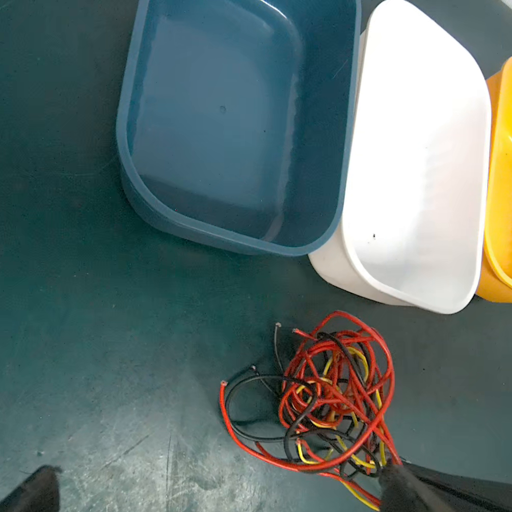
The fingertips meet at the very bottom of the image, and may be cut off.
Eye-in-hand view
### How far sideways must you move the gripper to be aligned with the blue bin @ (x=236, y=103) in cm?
Right: 2.0 cm

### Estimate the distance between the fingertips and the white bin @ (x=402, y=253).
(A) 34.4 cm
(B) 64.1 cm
A

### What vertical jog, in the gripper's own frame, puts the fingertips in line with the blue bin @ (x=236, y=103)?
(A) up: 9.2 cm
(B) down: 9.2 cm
A

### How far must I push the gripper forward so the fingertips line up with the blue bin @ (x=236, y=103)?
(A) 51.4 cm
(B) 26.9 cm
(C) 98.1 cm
B

